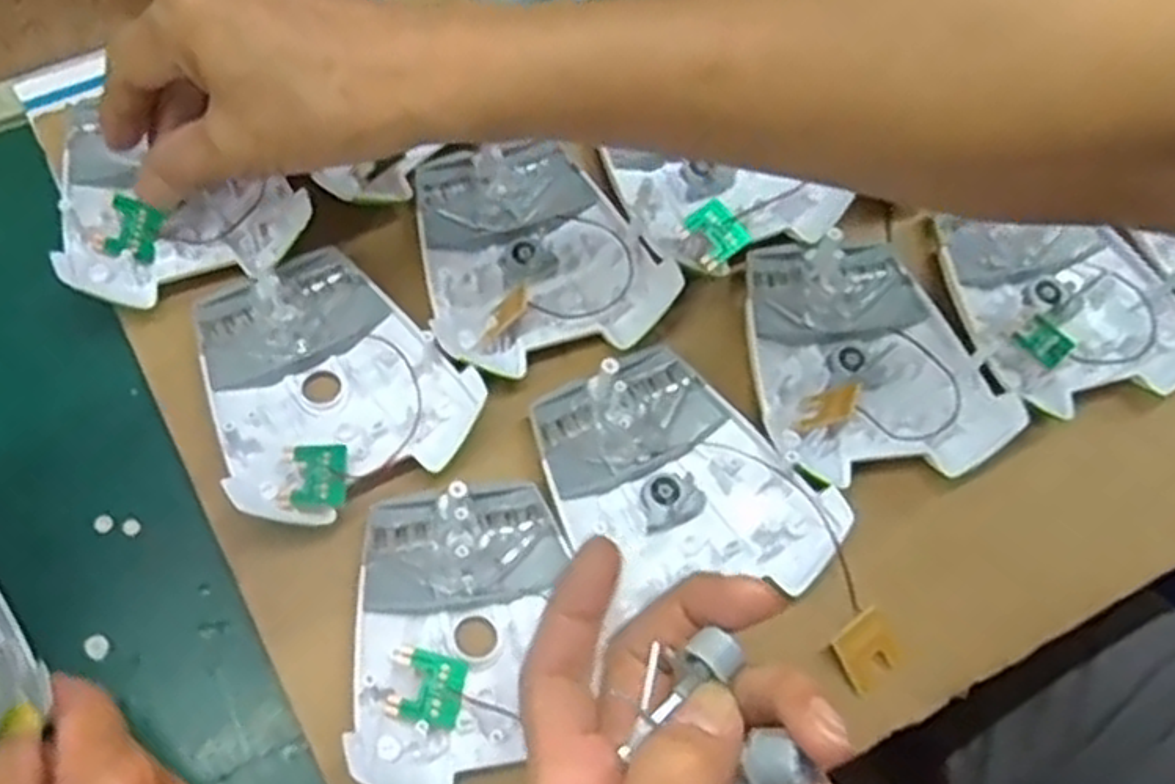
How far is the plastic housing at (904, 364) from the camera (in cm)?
41.2
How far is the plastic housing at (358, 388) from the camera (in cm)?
39.9
